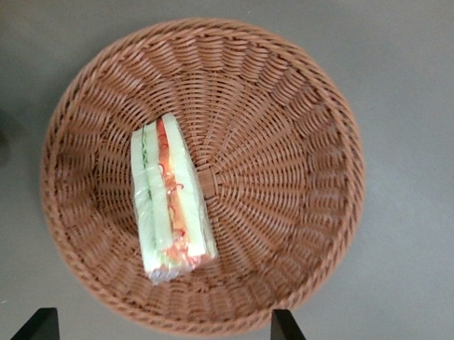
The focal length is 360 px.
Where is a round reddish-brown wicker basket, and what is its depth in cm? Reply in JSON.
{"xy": [284, 156], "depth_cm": 35.5}
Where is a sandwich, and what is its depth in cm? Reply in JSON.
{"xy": [168, 198], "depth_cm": 28.4}
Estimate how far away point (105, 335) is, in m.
0.414
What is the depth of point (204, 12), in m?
0.349
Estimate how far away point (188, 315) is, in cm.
35.7
